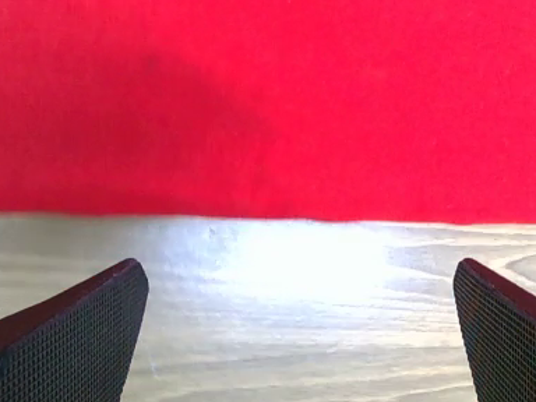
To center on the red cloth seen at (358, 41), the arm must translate right.
